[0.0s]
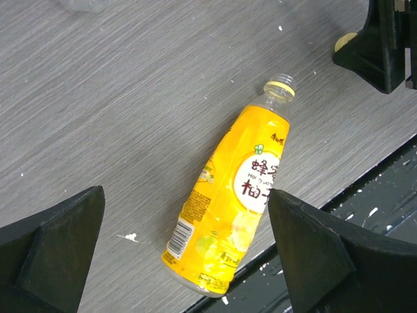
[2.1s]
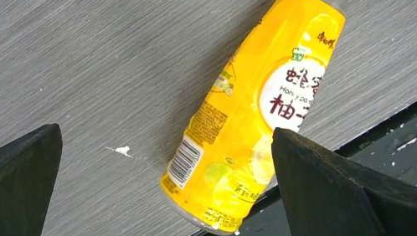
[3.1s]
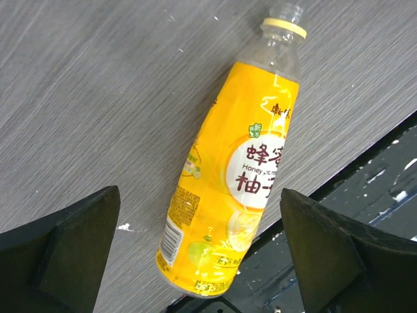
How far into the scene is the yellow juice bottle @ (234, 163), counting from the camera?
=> about 0.191 metres
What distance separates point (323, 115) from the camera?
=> about 0.241 metres
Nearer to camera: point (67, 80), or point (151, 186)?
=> point (67, 80)
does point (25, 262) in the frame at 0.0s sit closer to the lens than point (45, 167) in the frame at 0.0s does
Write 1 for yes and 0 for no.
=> 1
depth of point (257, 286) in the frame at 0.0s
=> about 0.312 metres
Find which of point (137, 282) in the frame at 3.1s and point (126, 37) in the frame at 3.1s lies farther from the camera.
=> point (137, 282) in the frame at 3.1s
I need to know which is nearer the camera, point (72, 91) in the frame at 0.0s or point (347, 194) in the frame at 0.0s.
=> point (72, 91) in the frame at 0.0s
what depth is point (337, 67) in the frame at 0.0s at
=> about 0.326 metres
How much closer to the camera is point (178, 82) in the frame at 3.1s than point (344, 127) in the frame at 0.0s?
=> 0.106 metres
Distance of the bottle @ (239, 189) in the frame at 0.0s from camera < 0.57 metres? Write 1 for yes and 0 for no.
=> 1
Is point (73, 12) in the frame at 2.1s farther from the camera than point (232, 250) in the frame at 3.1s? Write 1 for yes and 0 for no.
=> 1
